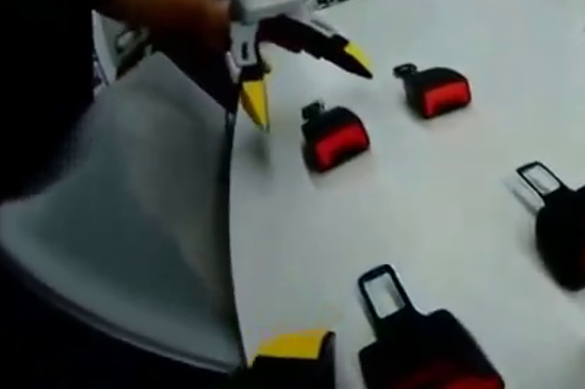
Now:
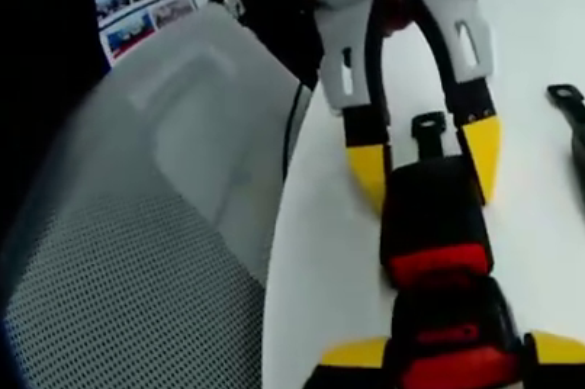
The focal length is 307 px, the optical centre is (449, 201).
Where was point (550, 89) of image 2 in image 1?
[396, 69]
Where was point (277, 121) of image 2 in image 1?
[215, 134]
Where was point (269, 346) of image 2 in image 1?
[236, 236]
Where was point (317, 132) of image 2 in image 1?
[247, 132]
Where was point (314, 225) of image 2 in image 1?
[257, 171]
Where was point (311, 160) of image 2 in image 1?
[247, 146]
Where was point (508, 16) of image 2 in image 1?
[373, 36]
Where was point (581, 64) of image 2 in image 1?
[421, 52]
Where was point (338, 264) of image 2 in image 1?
[276, 180]
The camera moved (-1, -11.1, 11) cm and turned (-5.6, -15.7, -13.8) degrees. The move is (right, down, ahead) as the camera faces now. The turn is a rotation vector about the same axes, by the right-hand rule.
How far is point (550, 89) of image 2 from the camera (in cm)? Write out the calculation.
Match in image 1: (396, 69)
Lens distortion: too large to triangulate
Estimated depth ≈ 24.4 cm
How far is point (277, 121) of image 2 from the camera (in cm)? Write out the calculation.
Match in image 1: (215, 134)
Lens distortion: too large to triangulate
Estimated depth ≈ 29.4 cm
